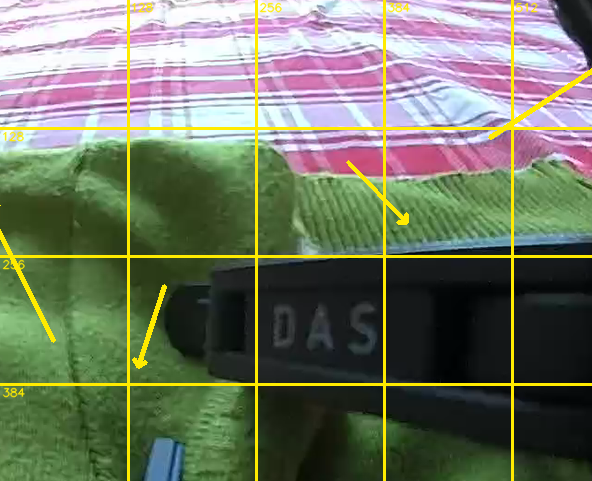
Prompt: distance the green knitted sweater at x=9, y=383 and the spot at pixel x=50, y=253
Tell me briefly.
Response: Roughly 5.2 centimetres.

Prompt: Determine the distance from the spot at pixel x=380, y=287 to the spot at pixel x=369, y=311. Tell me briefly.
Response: roughly 0.3 centimetres

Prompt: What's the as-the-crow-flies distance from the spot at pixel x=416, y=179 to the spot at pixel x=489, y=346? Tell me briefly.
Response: It comes to 21.4 centimetres.

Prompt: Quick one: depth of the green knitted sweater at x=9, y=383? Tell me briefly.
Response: Maybe 12.6 centimetres.

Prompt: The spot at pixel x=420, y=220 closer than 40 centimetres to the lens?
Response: Yes.

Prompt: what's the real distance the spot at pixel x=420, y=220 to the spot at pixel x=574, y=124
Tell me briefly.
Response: About 23.1 centimetres.

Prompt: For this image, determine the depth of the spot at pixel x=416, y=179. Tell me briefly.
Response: Looks like 26.4 centimetres.

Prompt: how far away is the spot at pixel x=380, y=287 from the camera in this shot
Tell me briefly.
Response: Somewhere near 6.7 centimetres.

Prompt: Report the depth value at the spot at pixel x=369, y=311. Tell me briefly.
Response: Roughly 6.8 centimetres from the viewpoint.

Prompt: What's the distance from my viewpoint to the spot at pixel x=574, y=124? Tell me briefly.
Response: 37.3 centimetres.

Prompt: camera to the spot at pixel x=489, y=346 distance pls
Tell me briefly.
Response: Close to 5.7 centimetres.

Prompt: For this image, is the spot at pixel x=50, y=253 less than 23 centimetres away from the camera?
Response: Yes.

